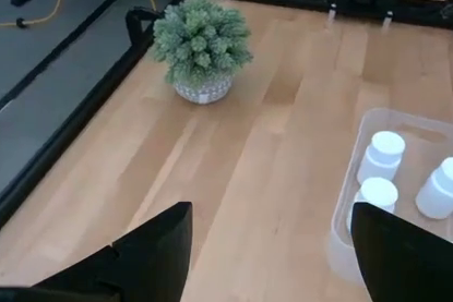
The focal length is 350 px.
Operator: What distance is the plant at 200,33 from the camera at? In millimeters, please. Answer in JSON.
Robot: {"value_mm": 483}
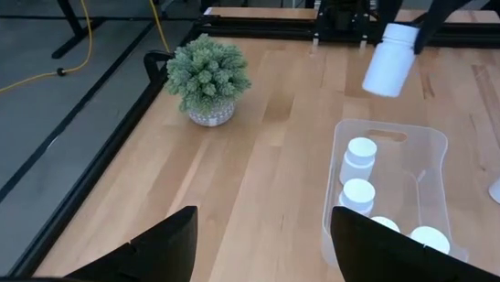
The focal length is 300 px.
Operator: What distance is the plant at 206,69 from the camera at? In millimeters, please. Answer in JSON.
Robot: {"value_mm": 487}
